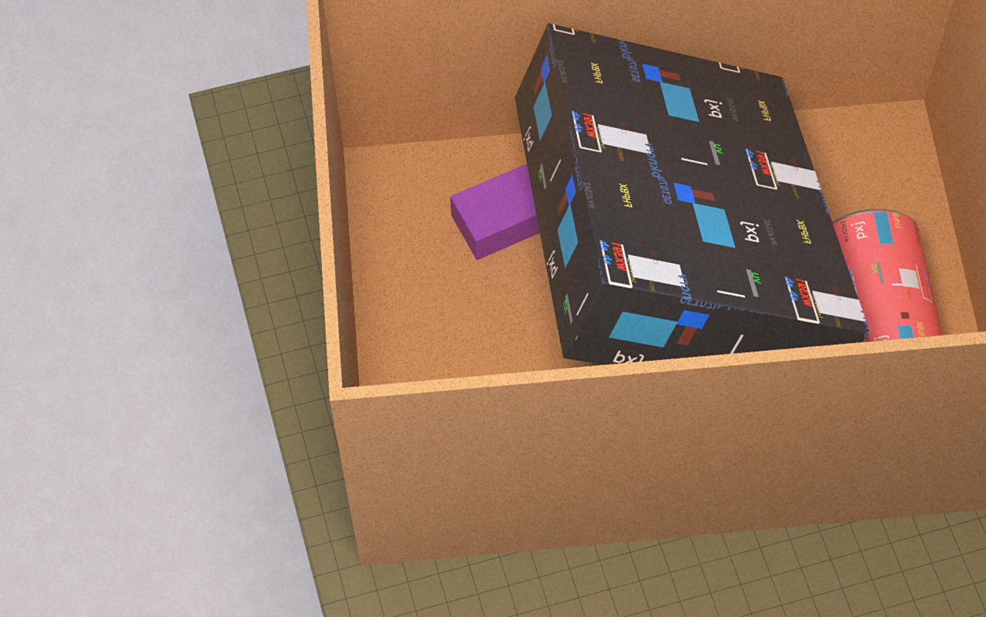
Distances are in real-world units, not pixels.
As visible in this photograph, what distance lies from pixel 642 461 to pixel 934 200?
329mm

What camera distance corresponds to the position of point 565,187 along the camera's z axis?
114.8 cm

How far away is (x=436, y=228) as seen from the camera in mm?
1320

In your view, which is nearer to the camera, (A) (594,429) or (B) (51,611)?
(A) (594,429)

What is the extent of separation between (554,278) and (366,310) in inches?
7.54

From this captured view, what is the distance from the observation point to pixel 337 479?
48.79 inches

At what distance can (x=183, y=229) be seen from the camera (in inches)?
88.74

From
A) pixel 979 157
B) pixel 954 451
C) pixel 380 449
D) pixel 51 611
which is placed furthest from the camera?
pixel 51 611

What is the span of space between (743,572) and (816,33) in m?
0.34

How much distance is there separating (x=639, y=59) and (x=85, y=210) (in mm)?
1167

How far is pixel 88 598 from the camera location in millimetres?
2047

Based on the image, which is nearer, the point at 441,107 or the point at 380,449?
the point at 380,449

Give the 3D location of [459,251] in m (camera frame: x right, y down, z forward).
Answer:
(-0.021, -0.037, 1.312)

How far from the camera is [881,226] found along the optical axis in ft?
4.07

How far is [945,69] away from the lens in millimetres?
1303

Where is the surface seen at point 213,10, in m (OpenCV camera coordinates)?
(-0.327, -0.348, 2.398)

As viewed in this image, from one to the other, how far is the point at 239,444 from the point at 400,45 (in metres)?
0.94

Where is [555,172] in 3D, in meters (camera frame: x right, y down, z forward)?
(0.036, -0.077, 1.167)

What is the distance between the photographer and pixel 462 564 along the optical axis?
121.2cm

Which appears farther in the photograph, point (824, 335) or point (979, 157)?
point (979, 157)

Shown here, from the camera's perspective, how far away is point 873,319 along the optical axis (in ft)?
3.98

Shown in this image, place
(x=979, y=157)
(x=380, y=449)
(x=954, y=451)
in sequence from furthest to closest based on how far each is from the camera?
(x=979, y=157)
(x=954, y=451)
(x=380, y=449)

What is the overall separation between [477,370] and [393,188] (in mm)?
144
